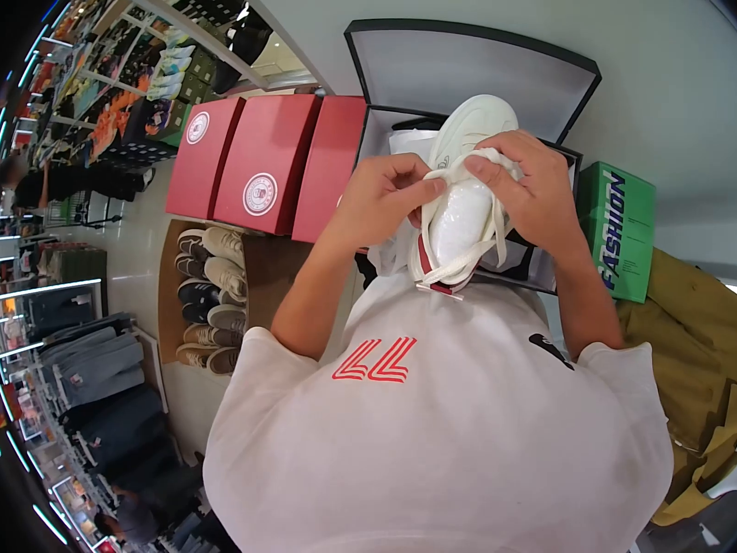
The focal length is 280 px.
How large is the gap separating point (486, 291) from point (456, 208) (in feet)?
0.446

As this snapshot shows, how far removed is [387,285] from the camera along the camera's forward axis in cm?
46.6

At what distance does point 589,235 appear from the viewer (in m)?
0.526

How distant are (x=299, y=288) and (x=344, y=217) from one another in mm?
109

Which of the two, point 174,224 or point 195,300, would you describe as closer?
point 174,224

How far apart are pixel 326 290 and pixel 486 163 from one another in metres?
0.216

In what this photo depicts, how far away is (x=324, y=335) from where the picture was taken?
35.9cm

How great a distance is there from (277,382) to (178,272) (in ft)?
3.464

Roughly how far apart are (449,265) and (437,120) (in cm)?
23.7

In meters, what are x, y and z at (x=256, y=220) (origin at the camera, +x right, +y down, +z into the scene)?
(-0.256, -0.125, 0.599)

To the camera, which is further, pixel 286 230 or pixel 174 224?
pixel 174 224

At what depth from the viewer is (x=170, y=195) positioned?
648mm

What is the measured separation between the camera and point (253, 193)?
59.0 centimetres

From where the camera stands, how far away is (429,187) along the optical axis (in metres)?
0.259

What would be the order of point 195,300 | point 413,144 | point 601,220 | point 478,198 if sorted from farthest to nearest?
point 195,300
point 601,220
point 413,144
point 478,198

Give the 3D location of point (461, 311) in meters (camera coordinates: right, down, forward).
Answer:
(0.102, 0.038, 0.299)

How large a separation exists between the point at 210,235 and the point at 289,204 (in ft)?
1.960

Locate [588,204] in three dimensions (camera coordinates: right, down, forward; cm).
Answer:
(54.6, -18.5, 53.4)

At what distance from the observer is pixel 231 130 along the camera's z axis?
59.1 cm

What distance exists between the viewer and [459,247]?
26.3 cm

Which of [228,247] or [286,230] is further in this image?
[228,247]

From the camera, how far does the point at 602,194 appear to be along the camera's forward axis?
1.573 feet

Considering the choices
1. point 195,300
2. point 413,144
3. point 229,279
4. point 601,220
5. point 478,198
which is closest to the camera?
point 478,198
